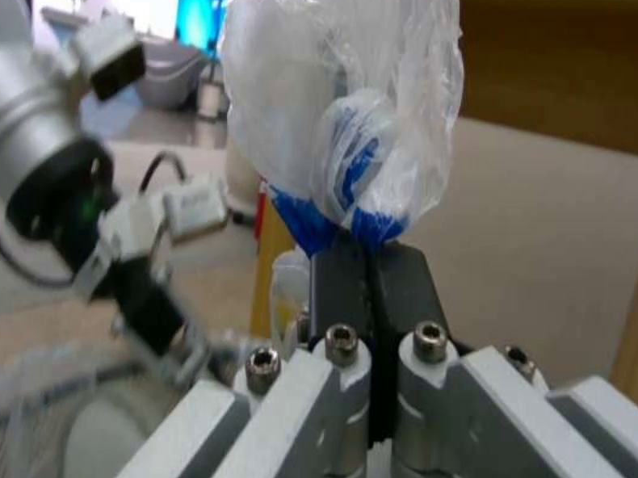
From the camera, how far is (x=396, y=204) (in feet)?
0.434

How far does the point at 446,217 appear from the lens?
4.177 feet

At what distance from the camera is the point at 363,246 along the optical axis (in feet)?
0.444

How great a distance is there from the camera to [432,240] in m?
1.312

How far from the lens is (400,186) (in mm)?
132
